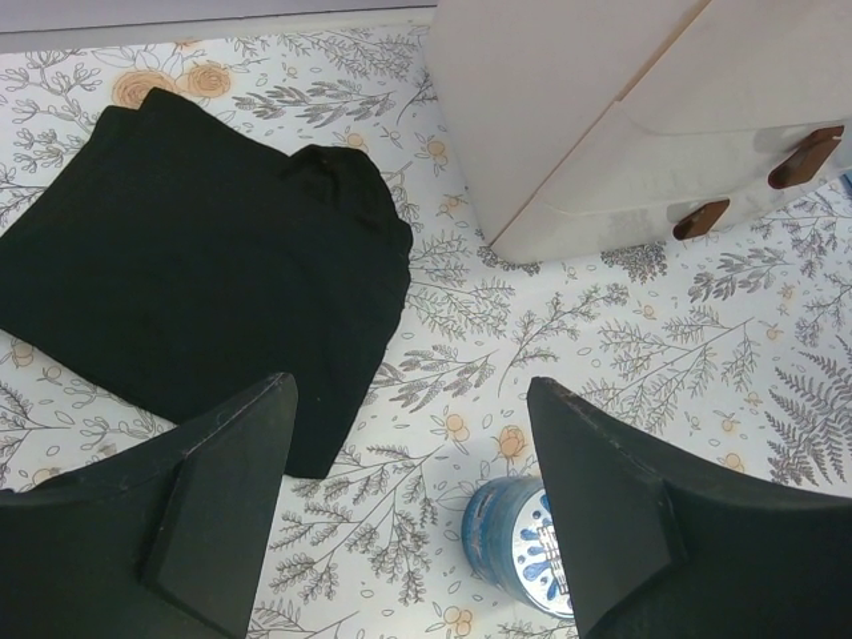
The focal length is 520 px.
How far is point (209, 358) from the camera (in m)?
0.284
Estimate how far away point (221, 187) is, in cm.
30.9
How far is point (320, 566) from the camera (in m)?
0.284
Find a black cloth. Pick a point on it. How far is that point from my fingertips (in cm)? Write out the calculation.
Where the fingertips would meet: at (410, 387), depth ≈ 14.9 cm
Black cloth: at (193, 262), depth ≈ 29.5 cm
Forward = object depth - fingertip depth = 29.5 - 14.9 = 14.6 cm
Right of the fingertips ≈ -12.4 cm
Down from the fingertips ≈ -5.3 cm
Straight-line distance = √(forward² + right² + down²) = √(14.6² + (-12.4)² + (-5.3)²) = 19.9 cm
